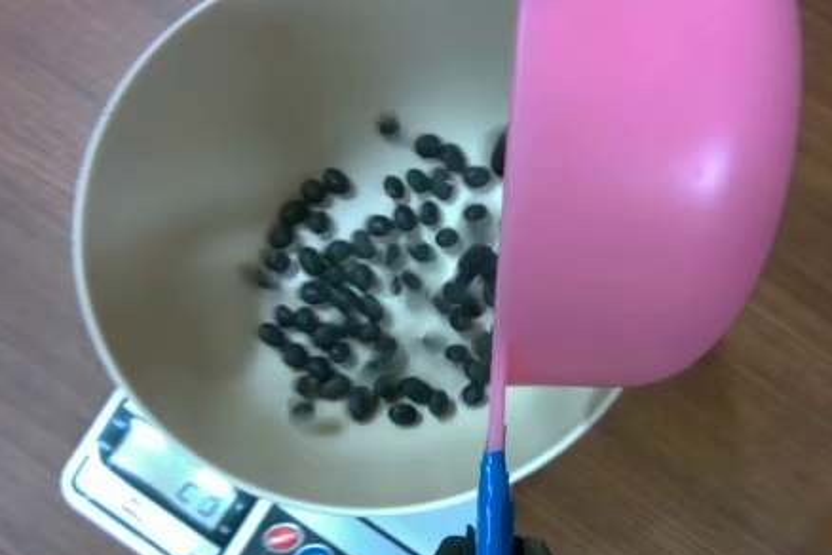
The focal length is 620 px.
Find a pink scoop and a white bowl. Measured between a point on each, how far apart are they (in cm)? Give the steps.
Pink scoop: at (656, 105), depth ≈ 7.8 cm
White bowl: at (249, 101), depth ≈ 21.0 cm
Offset in the image plane ≈ 11.7 cm
Depth offset = 21.0 − 7.8 = 13.2 cm
Straight-line distance = √(offset in the image plane² + depth offset²) = √(11.7² + 13.2²) = 17.6 cm
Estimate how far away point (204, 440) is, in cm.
17.0
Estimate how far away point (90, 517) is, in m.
0.24
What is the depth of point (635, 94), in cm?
7.8
